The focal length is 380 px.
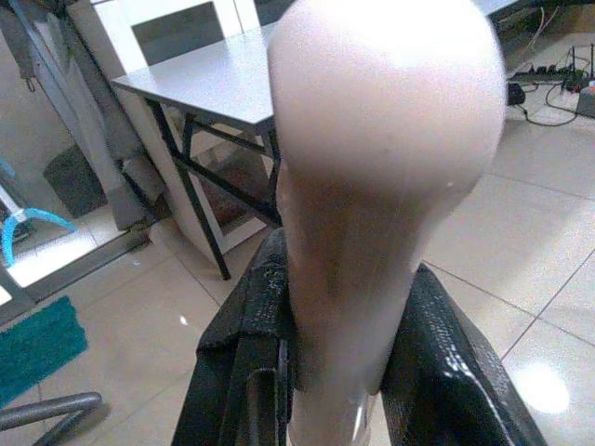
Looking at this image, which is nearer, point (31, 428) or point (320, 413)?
point (320, 413)

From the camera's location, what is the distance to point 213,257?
48.82 inches

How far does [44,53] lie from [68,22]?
12.6cm

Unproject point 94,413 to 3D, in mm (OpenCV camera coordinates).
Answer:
(-520, 474, 952)

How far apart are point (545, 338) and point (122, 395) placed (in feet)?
3.400

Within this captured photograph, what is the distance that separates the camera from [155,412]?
0.917 m

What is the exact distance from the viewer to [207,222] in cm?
110.5

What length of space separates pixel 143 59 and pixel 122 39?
0.061 metres

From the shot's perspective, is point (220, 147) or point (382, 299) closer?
point (382, 299)

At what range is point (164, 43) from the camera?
3.084 feet

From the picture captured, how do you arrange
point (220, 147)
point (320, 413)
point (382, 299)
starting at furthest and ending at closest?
point (220, 147) → point (320, 413) → point (382, 299)

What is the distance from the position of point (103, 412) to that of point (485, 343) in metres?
1.120

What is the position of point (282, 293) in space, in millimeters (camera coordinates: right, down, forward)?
(-3, 12, 65)

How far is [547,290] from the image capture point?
94.8 centimetres

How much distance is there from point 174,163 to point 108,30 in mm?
334

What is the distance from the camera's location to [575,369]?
0.801m

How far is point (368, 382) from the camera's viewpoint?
71 mm

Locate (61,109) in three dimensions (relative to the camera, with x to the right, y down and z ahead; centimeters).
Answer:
(-73.6, -35.6, 115.9)

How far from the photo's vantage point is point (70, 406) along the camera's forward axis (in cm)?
77.2

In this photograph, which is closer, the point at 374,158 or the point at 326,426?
the point at 374,158

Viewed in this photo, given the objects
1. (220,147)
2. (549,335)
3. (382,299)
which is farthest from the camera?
(220,147)

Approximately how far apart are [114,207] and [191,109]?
2.679 feet

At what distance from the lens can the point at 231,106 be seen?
1.659ft
